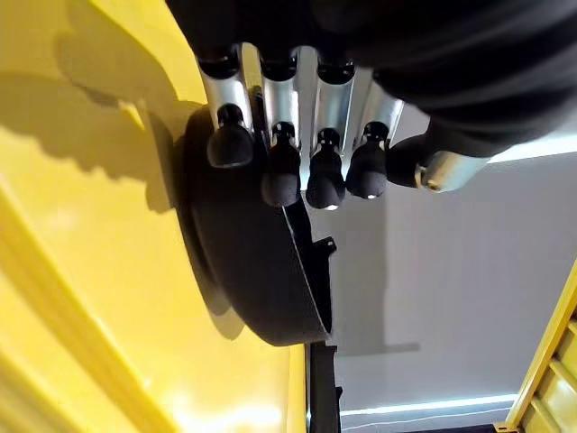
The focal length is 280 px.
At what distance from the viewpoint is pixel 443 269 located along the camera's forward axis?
91.4 cm

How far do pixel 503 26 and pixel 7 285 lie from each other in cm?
10.6

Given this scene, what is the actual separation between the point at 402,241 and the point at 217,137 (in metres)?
0.84

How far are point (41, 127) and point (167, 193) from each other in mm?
63

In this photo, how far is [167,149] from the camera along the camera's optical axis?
0.471ft

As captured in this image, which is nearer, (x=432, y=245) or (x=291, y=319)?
(x=291, y=319)

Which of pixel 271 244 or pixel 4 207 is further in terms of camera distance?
pixel 271 244

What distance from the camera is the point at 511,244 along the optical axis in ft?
2.89

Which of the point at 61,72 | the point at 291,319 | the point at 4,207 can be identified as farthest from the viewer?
the point at 291,319

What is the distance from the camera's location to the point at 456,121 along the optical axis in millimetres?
60

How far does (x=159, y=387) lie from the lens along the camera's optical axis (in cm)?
10.4

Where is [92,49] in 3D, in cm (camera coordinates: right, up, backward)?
(-7.4, 6.7, -10.3)

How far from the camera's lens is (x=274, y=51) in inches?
3.05

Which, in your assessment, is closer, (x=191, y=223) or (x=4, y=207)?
(x=4, y=207)

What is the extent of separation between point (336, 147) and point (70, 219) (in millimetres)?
93

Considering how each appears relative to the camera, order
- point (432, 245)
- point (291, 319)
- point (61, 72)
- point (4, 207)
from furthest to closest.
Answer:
point (432, 245), point (291, 319), point (61, 72), point (4, 207)

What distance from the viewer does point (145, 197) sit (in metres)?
0.12

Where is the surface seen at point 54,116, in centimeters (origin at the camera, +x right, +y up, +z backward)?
(-6.9, 3.4, -8.1)

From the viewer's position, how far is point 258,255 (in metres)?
0.15

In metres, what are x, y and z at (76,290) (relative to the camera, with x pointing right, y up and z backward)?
(-0.060, -0.016, -0.078)

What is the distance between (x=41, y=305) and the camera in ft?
0.22

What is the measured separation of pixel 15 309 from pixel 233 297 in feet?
0.35

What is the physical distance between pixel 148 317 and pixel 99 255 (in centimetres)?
3.2
